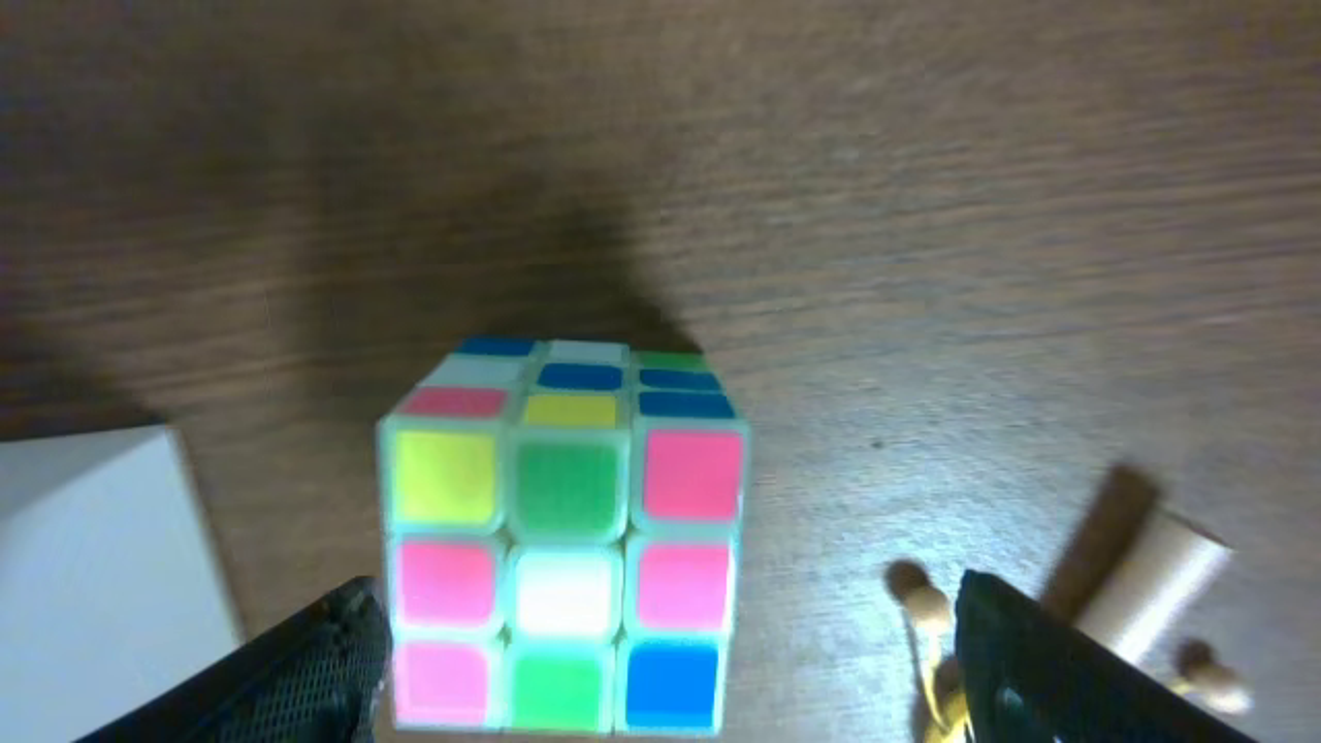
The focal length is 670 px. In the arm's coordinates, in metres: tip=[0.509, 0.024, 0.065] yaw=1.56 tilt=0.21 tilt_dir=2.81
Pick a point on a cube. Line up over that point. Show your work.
Cube: pixel (566, 444)
Where the gripper would land: (648, 563)
Offset right in the image ≈ -0.012 m
Offset up in the image ≈ 0.021 m
Image right, in the arm's axes = (cos(yaw), sin(yaw)) = (cos(1.56), sin(1.56)) = (0.011, 1.000)
Image up, in the arm's axes = (-sin(yaw), cos(yaw)) = (-1.000, 0.011)
Move = offset right * image right + offset up * image up = -0.012 * (0.011, 1.000) + 0.021 * (-1.000, 0.011) = (-0.021, -0.012) m
Goal = tip + move = (0.509, 0.024) + (-0.021, -0.012) = (0.488, 0.012) m
Length of the move = sqrt((-0.021)^2 + (-0.012)^2) = 0.024 m
Lined up already (within 0.02 m)? 0.024 >= 0.02, so no
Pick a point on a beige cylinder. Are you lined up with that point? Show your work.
Beige cylinder: pixel (1177, 558)
Where the gripper would land: (648, 563)
Offset right in the image ≈ 0.132 m
Offset up in the image ≈ -0.027 m
Image right, in the arm's axes = (cos(yaw), sin(yaw)) = (cos(1.56), sin(1.56)) = (0.011, 1.000)
Image up, in the arm's axes = (-sin(yaw), cos(yaw)) = (-1.000, 0.011)
Move = offset right * image right + offset up * image up = 0.132 * (0.011, 1.000) + (-0.027) * (-1.000, 0.011) = (0.028, 0.132) m
Goal = tip + move = (0.509, 0.024) + (0.028, 0.132) = (0.537, 0.156) m
Length of the move = sqrt(0.028^2 + 0.132^2) = 0.135 m
Lined up (within 0.02 m)? 0.135 >= 0.02, so no
